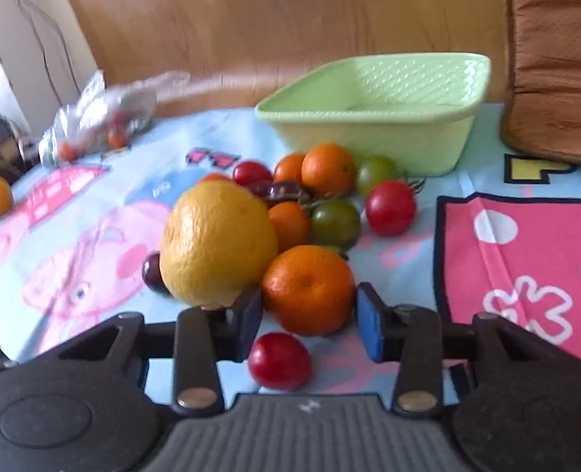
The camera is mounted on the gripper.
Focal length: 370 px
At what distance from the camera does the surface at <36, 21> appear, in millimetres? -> 589 mm.
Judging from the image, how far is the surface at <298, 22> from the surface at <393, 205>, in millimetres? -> 318 mm.
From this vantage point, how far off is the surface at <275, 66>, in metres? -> 0.459 m.
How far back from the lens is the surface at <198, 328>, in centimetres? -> 8.8 cm.
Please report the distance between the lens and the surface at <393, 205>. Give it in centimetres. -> 19.5 cm.
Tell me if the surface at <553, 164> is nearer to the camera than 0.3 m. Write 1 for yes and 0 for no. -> 1
